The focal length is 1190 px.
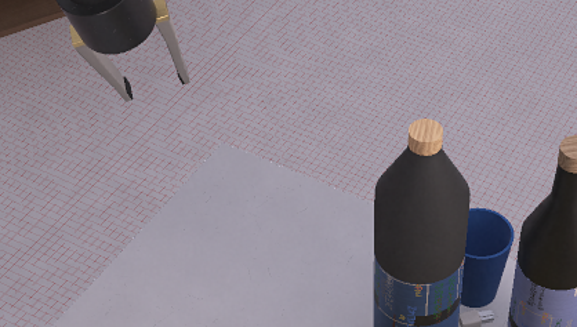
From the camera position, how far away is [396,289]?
112.7 cm

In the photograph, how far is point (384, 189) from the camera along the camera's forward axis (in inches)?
42.27

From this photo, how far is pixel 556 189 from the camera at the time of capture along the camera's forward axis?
1.05m

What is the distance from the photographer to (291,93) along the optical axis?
110.01 inches
